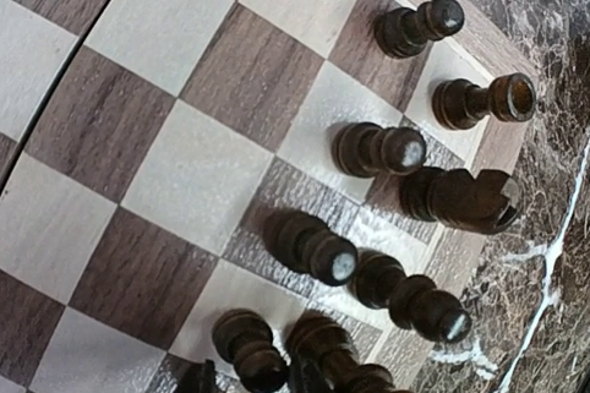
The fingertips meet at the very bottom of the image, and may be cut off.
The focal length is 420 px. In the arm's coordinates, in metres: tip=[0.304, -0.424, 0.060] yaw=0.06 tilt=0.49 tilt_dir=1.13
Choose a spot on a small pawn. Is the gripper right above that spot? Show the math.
Small pawn: at (241, 332)
Where the gripper would land: (252, 378)
Error right in the picture ~ 0.000 m
Error up in the picture ~ 0.009 m
Picture right, in the arm's axes = (cos(yaw), sin(yaw)) = (cos(0.06), sin(0.06)) = (0.998, 0.060)
Picture up, in the arm's axes = (-sin(yaw), cos(yaw)) = (-0.060, 0.998)
Move = error right * picture right + error up * picture up = 0.000 * (0.998, 0.060) + 0.009 * (-0.060, 0.998) = (-0.001, 0.009) m
Goal = tip + move = (0.304, -0.424) + (-0.001, 0.009) = (0.303, -0.415) m
Distance to move = sqrt((-0.001)**2 + 0.009**2) = 0.009 m
Lined up (within 0.02 m)? 0.009 < 0.02, so yes
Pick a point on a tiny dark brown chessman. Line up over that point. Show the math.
Tiny dark brown chessman: at (462, 102)
Where the gripper would land: (252, 378)
Error right in the picture ~ 0.067 m
Error up in the picture ~ 0.069 m
Picture right, in the arm's axes = (cos(yaw), sin(yaw)) = (cos(0.06), sin(0.06)) = (0.998, 0.060)
Picture up, in the arm's axes = (-sin(yaw), cos(yaw)) = (-0.060, 0.998)
Move = error right * picture right + error up * picture up = 0.067 * (0.998, 0.060) + 0.069 * (-0.060, 0.998) = (0.063, 0.073) m
Goal = tip + move = (0.304, -0.424) + (0.063, 0.073) = (0.367, -0.351) m
Distance to move = sqrt(0.063**2 + 0.073**2) = 0.096 m
Lined up already (within 0.02 m)? 0.096 >= 0.02, so no
